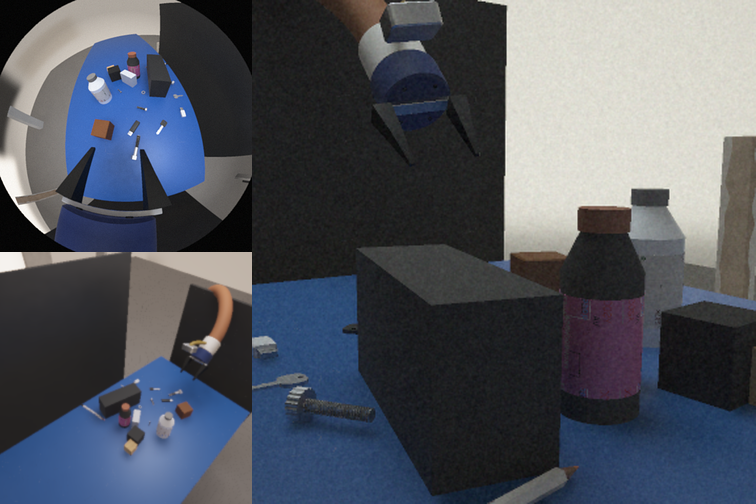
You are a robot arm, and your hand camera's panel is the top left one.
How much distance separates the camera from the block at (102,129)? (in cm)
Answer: 22.8
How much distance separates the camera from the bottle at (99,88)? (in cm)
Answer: 23.1
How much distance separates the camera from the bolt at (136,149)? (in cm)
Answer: 23.3
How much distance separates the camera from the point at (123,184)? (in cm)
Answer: 22.1
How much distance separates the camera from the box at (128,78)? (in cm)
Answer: 27.2
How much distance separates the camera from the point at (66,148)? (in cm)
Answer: 28.9
